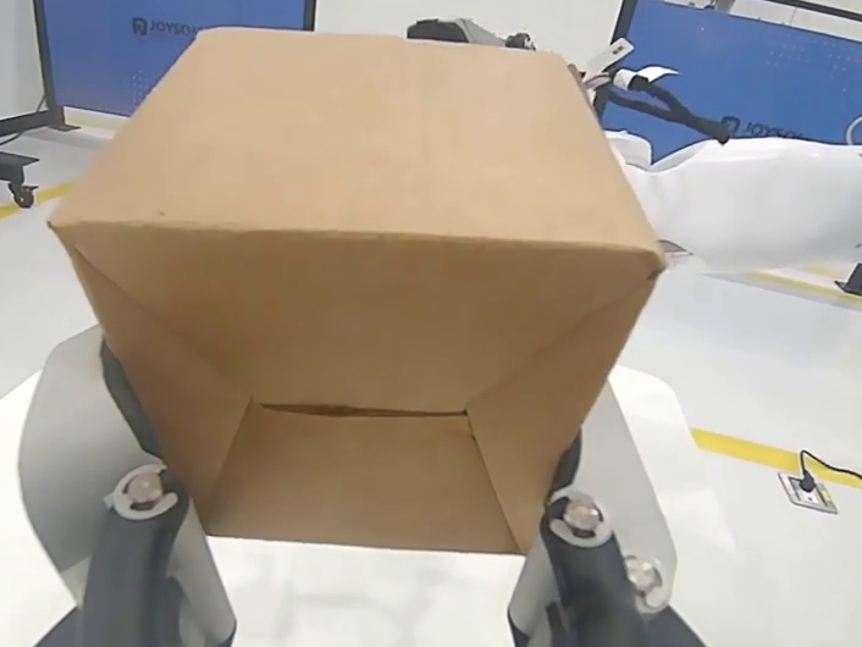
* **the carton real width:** 8.3 cm
